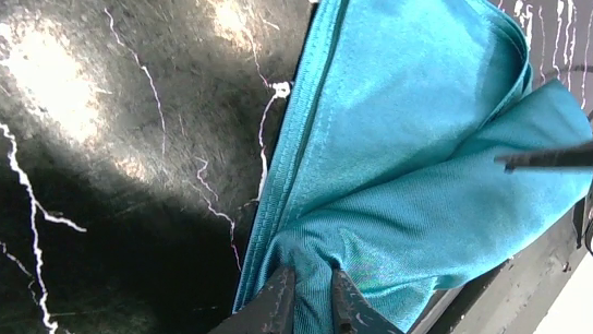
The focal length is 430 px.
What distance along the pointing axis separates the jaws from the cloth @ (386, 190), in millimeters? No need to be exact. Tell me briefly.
It's 35 millimetres.
